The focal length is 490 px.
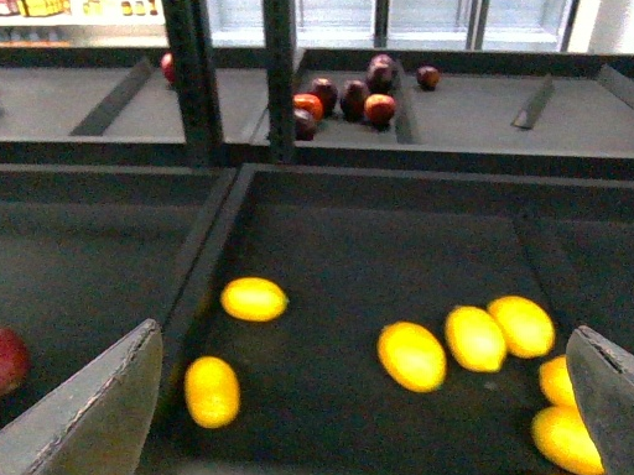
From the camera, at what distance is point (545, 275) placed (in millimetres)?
744

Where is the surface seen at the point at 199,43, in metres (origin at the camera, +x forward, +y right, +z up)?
(0.806, -0.192, 0.319)

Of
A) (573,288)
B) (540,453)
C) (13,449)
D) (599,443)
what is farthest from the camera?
(573,288)

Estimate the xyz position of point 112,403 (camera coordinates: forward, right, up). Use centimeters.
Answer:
(7.9, -3.3, -2.7)

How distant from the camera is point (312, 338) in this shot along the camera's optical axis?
25.94 inches

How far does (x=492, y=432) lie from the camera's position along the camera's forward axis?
21.00 inches

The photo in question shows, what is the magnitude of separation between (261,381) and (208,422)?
0.091 meters

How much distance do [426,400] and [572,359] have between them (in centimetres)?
50.5

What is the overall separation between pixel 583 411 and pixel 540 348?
21.50 inches

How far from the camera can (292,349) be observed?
0.644 metres

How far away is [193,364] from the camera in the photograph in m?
0.572

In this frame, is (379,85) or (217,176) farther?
(379,85)

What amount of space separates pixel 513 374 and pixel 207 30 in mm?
701

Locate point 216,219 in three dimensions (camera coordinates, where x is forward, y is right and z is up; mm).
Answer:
(784, -160, 29)

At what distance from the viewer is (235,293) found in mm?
662

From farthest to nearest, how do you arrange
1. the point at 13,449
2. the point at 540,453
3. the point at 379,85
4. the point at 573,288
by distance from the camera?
the point at 379,85, the point at 573,288, the point at 540,453, the point at 13,449

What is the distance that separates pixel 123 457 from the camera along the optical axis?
0.278 ft

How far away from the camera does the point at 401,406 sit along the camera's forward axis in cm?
56.7

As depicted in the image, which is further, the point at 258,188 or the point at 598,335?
the point at 258,188

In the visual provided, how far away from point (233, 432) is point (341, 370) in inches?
5.87

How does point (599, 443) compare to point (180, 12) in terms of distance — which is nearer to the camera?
point (599, 443)

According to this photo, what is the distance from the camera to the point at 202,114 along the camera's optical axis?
86.1cm

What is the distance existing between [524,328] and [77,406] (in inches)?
23.75
